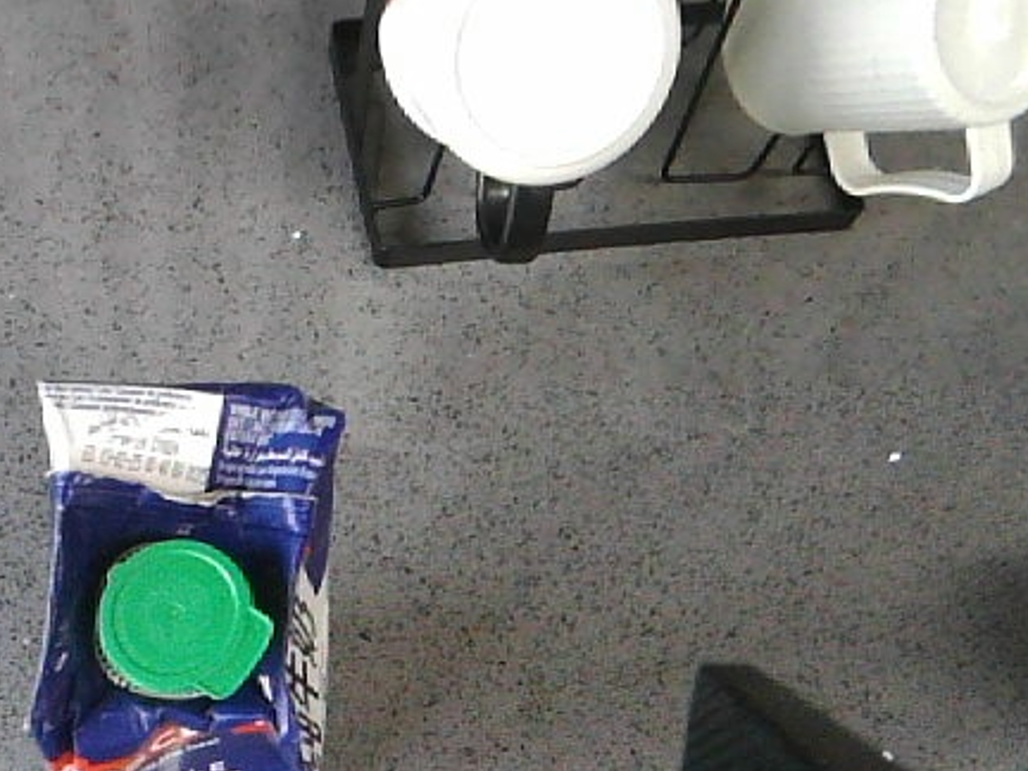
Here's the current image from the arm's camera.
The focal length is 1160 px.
Compared to 7.3 cm, is the green cap wider? True or false?
false
Where along the depth axis is the green cap, counting from the camera? Tell me briefly.
Approximately 23.3 cm.
